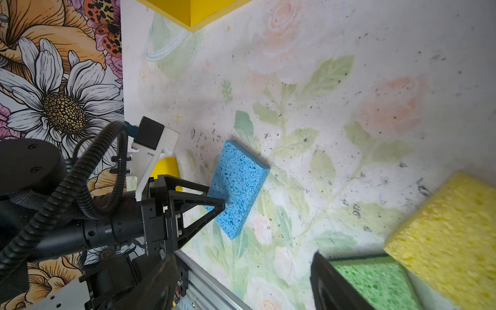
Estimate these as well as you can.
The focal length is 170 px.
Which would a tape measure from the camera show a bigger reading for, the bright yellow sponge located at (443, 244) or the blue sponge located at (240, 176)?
the blue sponge

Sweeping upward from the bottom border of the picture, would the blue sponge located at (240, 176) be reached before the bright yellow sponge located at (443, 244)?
no

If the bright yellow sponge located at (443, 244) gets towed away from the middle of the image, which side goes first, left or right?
right

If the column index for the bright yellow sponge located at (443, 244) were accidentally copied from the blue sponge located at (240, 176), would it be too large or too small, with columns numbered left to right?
too small

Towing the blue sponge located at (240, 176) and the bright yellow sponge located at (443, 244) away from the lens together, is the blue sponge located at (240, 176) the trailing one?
no

